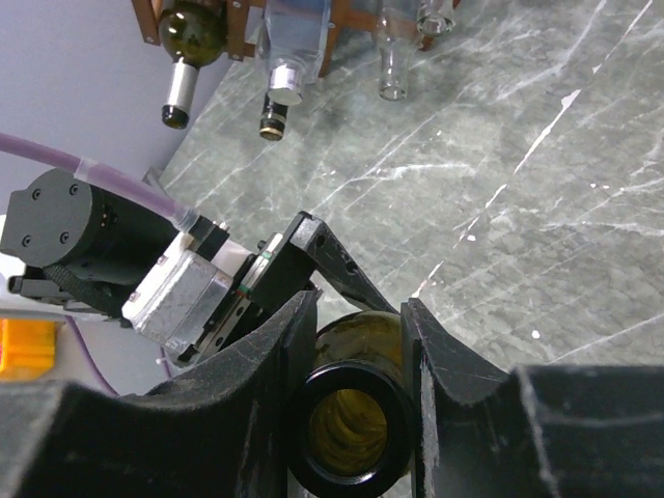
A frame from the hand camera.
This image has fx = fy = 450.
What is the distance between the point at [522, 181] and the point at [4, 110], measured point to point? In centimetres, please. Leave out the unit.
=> 67.0
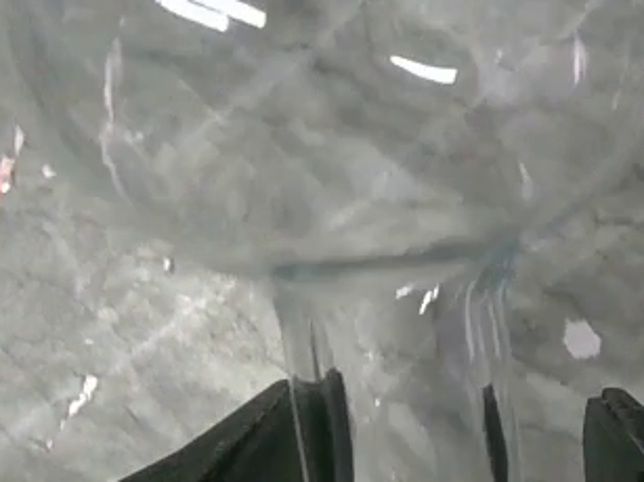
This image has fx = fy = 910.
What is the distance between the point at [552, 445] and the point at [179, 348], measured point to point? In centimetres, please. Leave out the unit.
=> 7.8
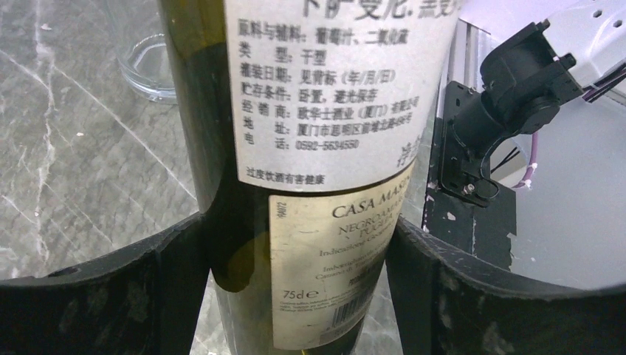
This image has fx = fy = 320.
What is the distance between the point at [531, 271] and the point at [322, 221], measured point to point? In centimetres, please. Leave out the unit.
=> 38.5
